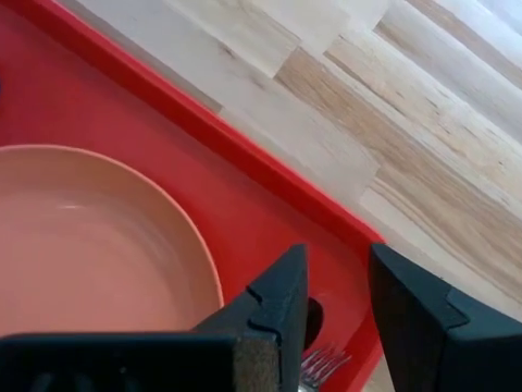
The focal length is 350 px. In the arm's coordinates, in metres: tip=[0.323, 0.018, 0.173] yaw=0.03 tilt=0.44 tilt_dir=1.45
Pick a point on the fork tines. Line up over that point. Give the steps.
Fork tines: at (324, 363)
Where the gripper would land: (303, 236)
Offset right in the picture ≈ 0.016 m
Offset up in the picture ≈ -0.102 m
Picture right, in the arm's axes = (cos(yaw), sin(yaw)) = (cos(0.03), sin(0.03)) = (1.000, 0.030)
Picture up, in the arm's axes = (-sin(yaw), cos(yaw)) = (-0.030, 1.000)
Move = offset right * picture right + offset up * picture up = 0.016 * (1.000, 0.030) + (-0.102) * (-0.030, 1.000) = (0.019, -0.102) m
Goal = tip + move = (0.323, 0.018) + (0.019, -0.102) = (0.342, -0.084) m
Length of the move = sqrt(0.019^2 + (-0.102)^2) = 0.104 m
Lined up before the move (within 0.02 m)? 0.104 >= 0.02, so no
